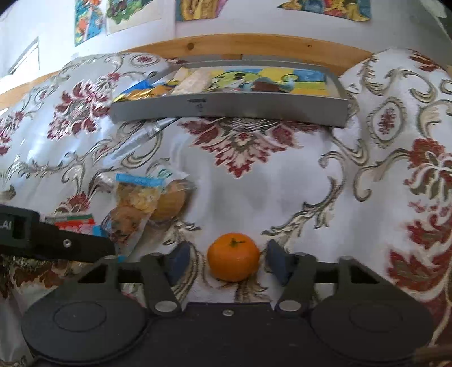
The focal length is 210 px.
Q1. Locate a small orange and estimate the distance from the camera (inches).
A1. (x=233, y=257), 5.3 inches

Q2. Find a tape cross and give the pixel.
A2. not visible

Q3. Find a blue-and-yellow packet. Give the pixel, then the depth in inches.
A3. (x=138, y=203), 7.0 inches

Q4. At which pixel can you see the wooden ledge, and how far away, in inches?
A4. (x=254, y=45), 15.1 inches

